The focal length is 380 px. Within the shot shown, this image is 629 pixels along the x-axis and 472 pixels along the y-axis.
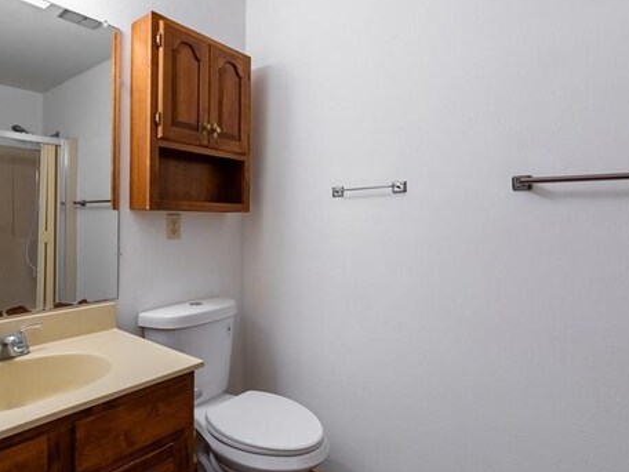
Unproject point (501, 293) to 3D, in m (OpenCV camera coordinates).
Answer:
(0.64, 0.19, 1.37)

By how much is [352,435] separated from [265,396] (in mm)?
438

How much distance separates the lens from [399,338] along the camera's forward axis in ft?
5.20

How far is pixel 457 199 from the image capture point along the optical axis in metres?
1.44

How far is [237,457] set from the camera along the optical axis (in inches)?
49.9

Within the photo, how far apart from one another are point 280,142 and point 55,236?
1.06 m

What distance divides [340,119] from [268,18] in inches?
28.3

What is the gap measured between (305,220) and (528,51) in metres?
1.06

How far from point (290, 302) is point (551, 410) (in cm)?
107

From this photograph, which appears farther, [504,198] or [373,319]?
[373,319]

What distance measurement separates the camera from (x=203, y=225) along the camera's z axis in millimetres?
1803

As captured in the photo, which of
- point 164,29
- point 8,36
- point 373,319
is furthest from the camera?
point 373,319

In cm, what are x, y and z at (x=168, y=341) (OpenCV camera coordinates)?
(-59, 42, 150)

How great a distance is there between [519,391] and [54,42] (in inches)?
79.0

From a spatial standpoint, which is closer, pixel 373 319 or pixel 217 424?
pixel 217 424

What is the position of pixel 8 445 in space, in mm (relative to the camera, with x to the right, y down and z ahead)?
(-622, 423, 746)

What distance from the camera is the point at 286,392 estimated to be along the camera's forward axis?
1.92 metres

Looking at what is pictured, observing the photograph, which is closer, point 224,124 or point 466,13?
point 466,13

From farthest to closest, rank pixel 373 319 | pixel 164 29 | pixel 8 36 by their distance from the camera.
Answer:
pixel 373 319 → pixel 164 29 → pixel 8 36

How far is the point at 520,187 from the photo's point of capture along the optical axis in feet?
4.32

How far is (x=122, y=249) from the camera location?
1.48m

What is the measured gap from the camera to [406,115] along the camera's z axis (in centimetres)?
153

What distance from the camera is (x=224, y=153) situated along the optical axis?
1.68 meters
